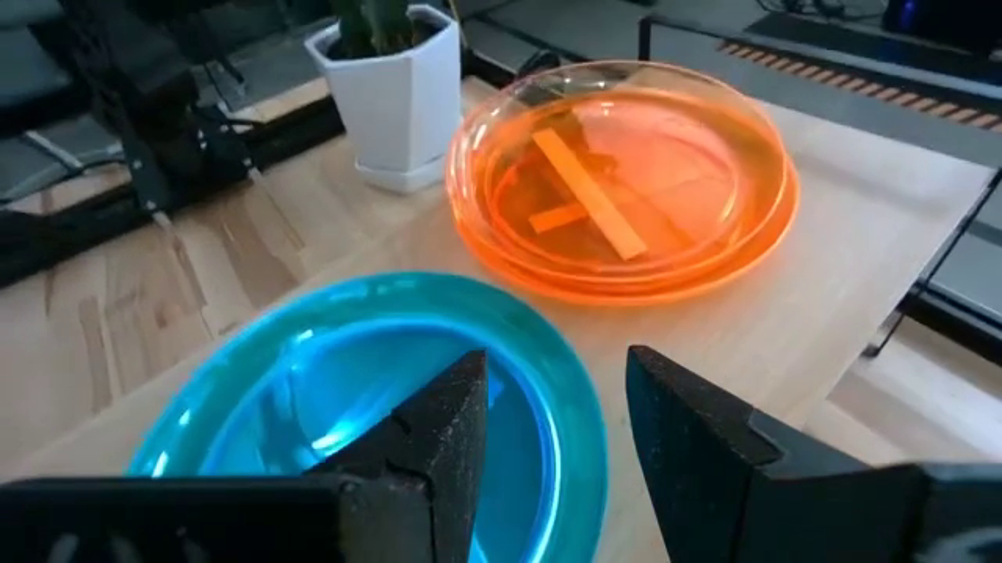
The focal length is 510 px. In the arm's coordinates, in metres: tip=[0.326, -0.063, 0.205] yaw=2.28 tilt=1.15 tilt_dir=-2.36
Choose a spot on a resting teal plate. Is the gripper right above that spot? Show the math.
Resting teal plate: pixel (338, 354)
Spot straight below the gripper: (579, 468)
Gap right in the image ≈ -0.089 m
Gap up in the image ≈ 0.056 m
Image right, in the arm's axes = (cos(yaw), sin(yaw)) = (cos(2.28), sin(2.28)) = (-0.651, 0.759)
Image up, in the arm's axes = (-sin(yaw), cos(yaw)) = (-0.759, -0.651)
Move = gap right · image right + gap up · image up = -0.089 · (-0.651, 0.759) + 0.056 · (-0.759, -0.651) = (0.015, -0.104) m
New position = tip + move = (0.326, -0.063) + (0.015, -0.104) = (0.341, -0.167) m
Length of the move = √(0.015² + (-0.104)²) = 0.105 m
Lined up (within 0.02 m)? 0.105 ≥ 0.02, so no
